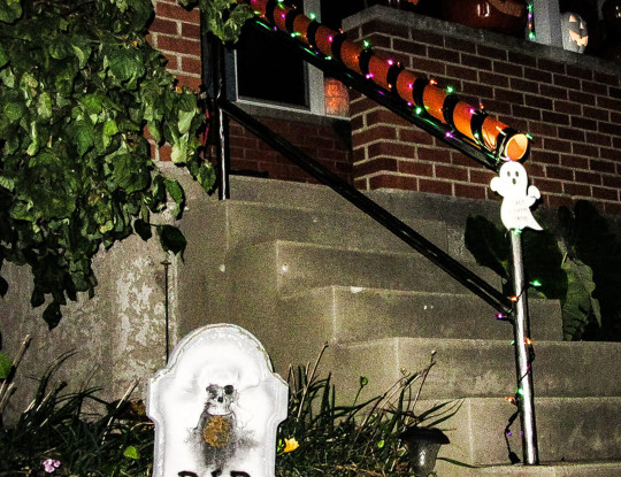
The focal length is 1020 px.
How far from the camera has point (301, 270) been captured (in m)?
3.88

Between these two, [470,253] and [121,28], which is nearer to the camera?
[121,28]

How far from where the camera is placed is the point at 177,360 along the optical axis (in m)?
2.86

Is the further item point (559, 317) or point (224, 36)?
point (559, 317)

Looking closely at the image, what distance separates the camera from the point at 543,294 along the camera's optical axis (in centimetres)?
466

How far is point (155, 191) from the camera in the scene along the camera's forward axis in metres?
3.56

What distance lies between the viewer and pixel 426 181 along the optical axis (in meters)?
5.03

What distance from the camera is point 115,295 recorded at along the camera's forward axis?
3792 mm

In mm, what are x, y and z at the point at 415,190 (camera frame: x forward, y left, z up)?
(4966, -515, 236)

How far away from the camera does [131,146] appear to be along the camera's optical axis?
3.33 meters

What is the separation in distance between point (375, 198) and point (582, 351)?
4.31 feet

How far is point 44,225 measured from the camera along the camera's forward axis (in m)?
3.71

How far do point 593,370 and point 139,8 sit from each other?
7.23ft

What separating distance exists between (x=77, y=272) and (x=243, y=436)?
117 cm

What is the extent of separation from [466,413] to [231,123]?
11.6 feet

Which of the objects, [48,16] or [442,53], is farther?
[442,53]

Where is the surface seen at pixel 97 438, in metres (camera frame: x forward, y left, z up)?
(3.16, 0.65, -0.61)

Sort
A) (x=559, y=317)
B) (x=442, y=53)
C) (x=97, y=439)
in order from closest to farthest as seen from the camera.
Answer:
(x=97, y=439) → (x=559, y=317) → (x=442, y=53)

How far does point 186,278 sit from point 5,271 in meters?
0.87

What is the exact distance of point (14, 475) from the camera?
2911mm

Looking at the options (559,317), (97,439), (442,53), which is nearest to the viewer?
(97,439)

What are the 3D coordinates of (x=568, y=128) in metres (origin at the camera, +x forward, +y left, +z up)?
(5.67, -1.45, 0.62)

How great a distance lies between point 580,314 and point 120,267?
2.18m
